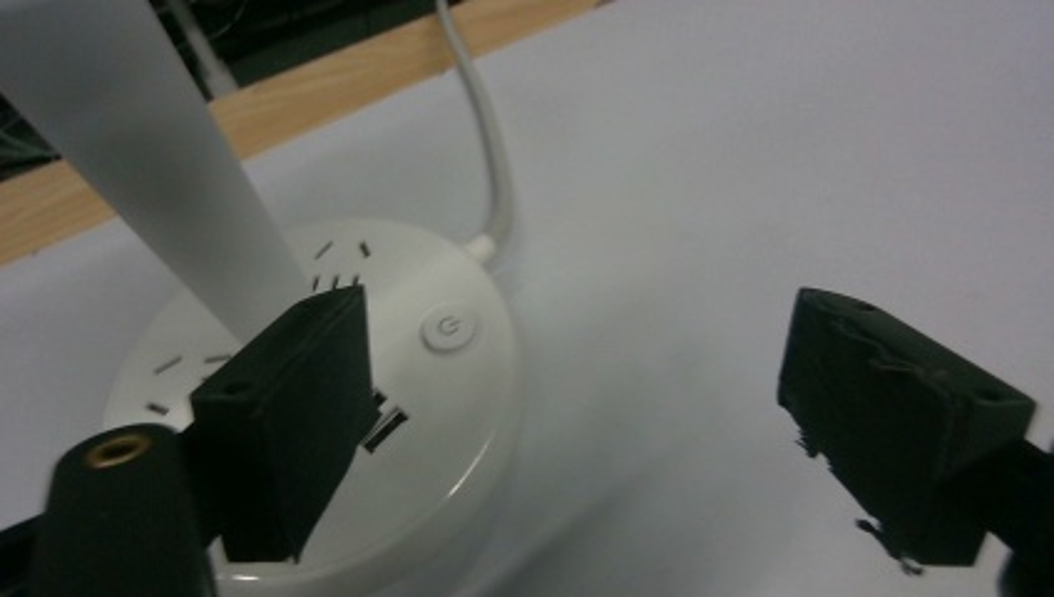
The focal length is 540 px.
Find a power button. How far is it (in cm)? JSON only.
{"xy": [448, 329], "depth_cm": 15.5}
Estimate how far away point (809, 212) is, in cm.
21.5
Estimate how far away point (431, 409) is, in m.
0.141
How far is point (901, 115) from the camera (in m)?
0.248
